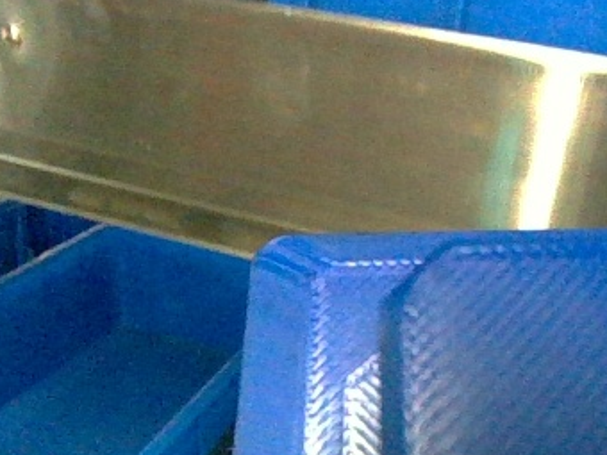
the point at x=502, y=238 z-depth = 7 cm
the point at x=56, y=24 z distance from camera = 29 cm
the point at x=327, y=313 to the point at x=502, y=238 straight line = 2 cm
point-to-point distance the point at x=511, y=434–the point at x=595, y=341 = 1 cm
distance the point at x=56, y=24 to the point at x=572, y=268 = 27 cm
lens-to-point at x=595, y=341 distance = 6 cm
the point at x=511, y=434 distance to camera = 6 cm
